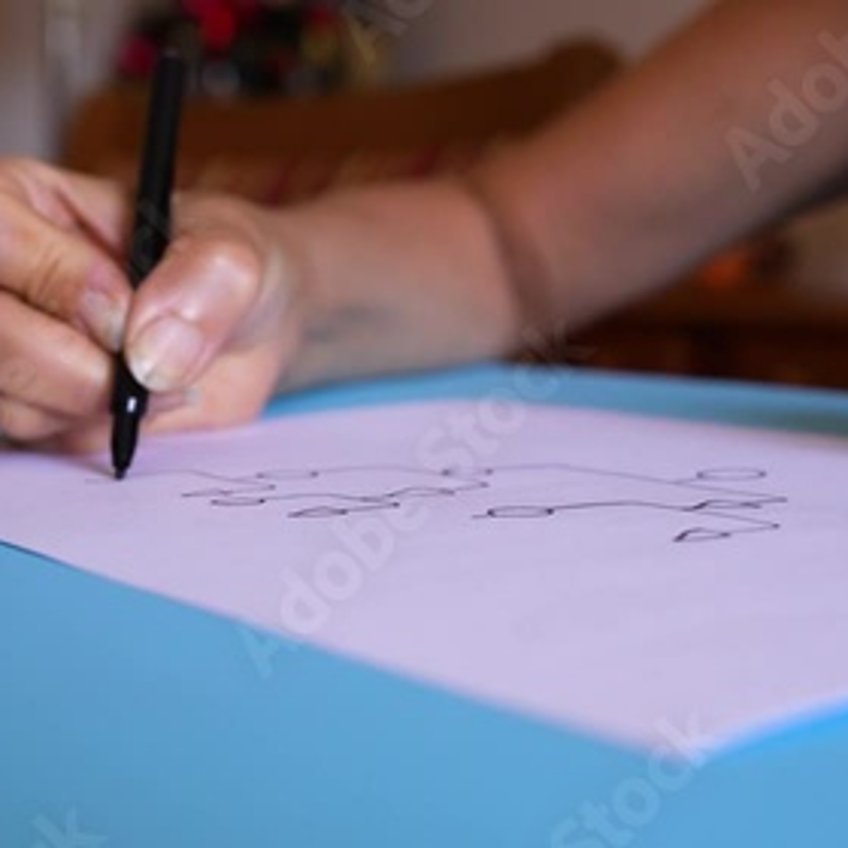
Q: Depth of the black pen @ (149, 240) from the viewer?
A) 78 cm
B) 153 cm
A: A
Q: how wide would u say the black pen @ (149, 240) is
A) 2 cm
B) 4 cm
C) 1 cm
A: C
